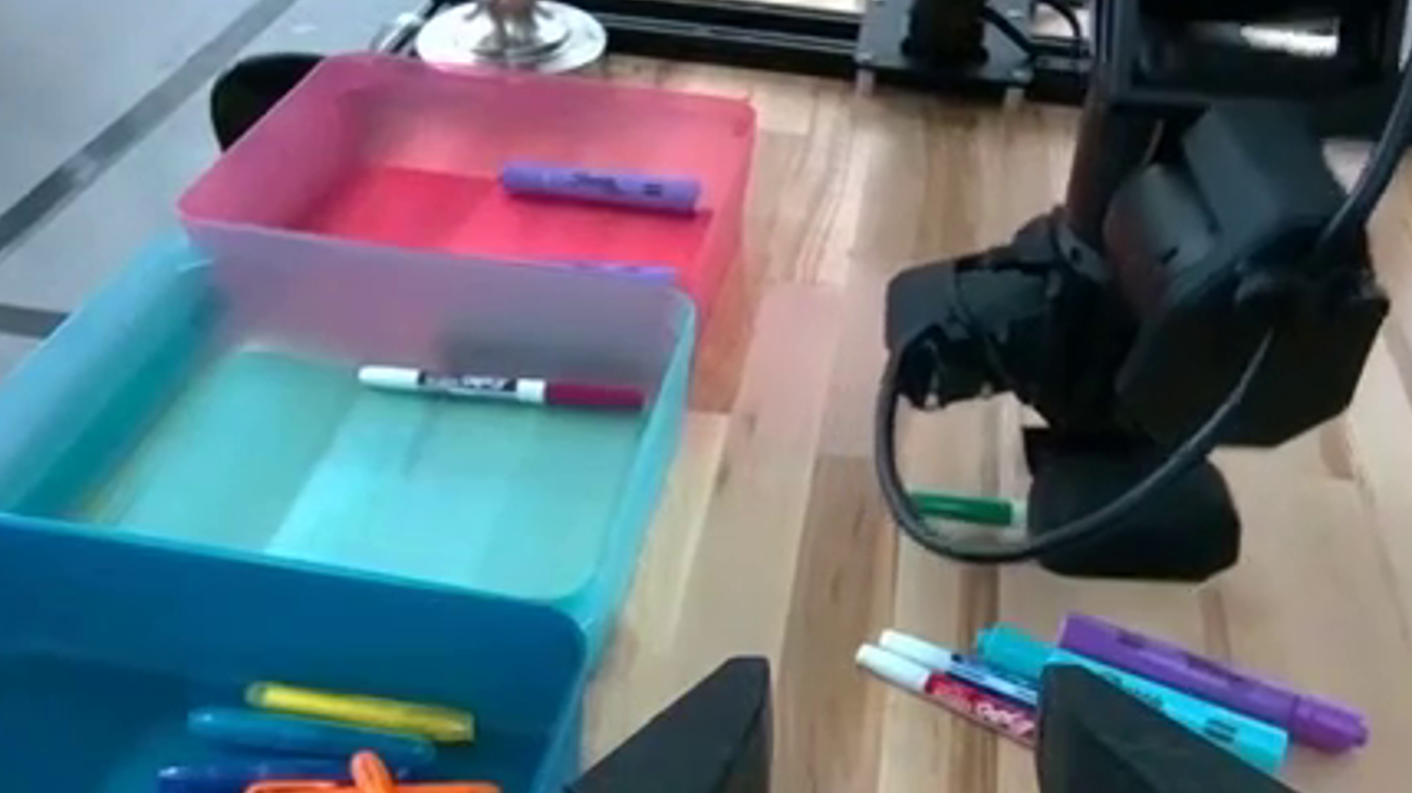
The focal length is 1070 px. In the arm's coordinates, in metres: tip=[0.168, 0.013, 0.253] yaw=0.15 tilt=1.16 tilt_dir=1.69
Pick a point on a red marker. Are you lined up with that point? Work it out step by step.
Red marker: pixel (561, 393)
Where the gripper would land if lowered vertically: below the picture
Gap right in the picture ≈ -0.126 m
Gap up in the picture ≈ 0.350 m
Picture right, in the arm's axes = (cos(yaw), sin(yaw)) = (cos(0.15), sin(0.15)) = (0.989, 0.149)
Picture up, in the arm's axes = (-sin(yaw), cos(yaw)) = (-0.149, 0.989)
Move = gap right · picture right + gap up · picture up = -0.126 · (0.989, 0.149) + 0.350 · (-0.149, 0.989) = (-0.177, 0.327) m
Goal = tip + move = (0.168, 0.013) + (-0.177, 0.327) = (-0.009, 0.340) m
Distance to move = √((-0.177)² + 0.327²) = 0.372 m
Lined up (within 0.02 m)? 0.372 ≥ 0.02, so no
